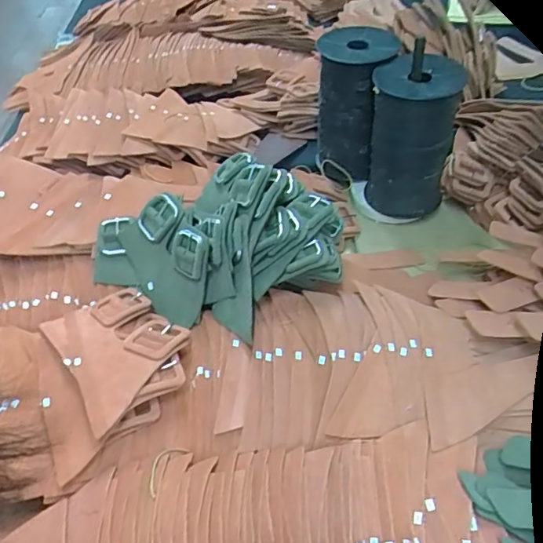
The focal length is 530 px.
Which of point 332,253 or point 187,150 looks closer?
point 332,253

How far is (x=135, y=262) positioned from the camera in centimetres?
57.3

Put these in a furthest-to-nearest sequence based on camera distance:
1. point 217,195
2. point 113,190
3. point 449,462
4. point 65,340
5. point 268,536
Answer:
1. point 113,190
2. point 217,195
3. point 65,340
4. point 449,462
5. point 268,536

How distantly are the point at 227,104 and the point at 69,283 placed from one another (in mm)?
398

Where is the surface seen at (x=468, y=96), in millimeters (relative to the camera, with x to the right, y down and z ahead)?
(264, -236, 716)

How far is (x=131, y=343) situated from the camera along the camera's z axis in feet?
1.60

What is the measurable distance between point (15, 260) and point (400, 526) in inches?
19.04

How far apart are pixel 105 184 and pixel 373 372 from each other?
1.416ft

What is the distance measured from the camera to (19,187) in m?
0.66

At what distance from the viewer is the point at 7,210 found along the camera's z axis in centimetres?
64.3

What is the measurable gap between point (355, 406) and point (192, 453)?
0.14 metres

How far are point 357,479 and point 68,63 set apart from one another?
0.83 metres

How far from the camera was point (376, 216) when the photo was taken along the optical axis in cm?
68.6

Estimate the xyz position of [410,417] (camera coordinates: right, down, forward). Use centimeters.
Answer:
(12.1, 12.7, 46.1)

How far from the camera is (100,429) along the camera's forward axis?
0.44 m

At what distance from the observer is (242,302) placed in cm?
50.4

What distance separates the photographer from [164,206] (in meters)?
0.56

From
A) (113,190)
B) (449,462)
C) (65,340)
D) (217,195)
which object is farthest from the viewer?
(113,190)

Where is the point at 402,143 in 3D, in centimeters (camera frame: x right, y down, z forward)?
(14.8, -14.5, 60.5)

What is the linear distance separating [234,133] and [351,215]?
0.21 m

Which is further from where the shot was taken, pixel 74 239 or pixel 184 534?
pixel 74 239

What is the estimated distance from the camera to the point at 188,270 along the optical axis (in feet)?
1.74
